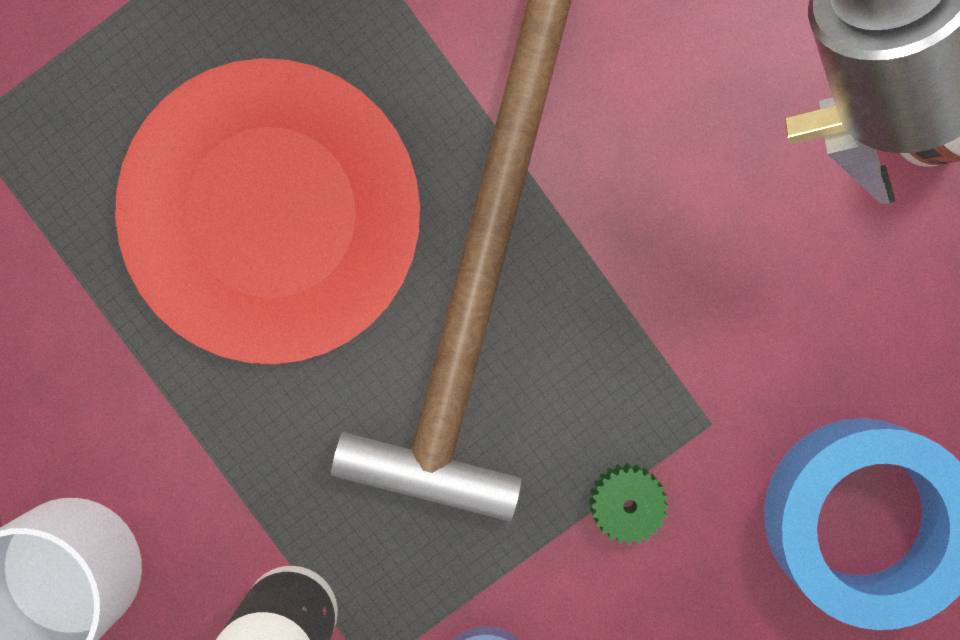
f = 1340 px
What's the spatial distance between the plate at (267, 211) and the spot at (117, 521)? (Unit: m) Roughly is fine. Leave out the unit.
0.21
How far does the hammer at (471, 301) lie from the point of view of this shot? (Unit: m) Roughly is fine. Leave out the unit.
0.78
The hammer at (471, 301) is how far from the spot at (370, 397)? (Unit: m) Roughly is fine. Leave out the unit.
0.09
